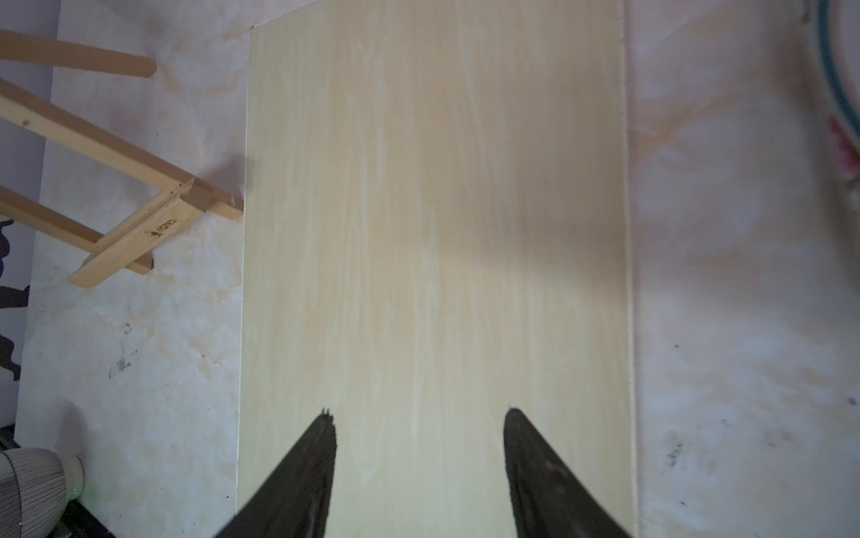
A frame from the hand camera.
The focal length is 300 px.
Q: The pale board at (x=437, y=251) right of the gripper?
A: Yep
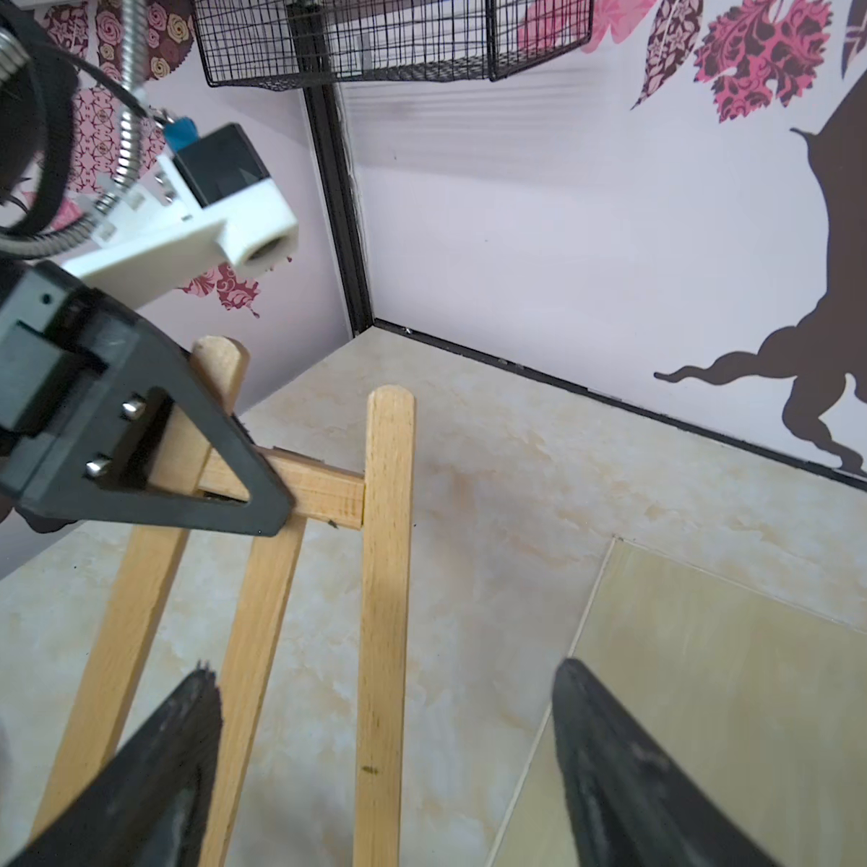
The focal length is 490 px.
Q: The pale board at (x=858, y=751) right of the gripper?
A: Yep
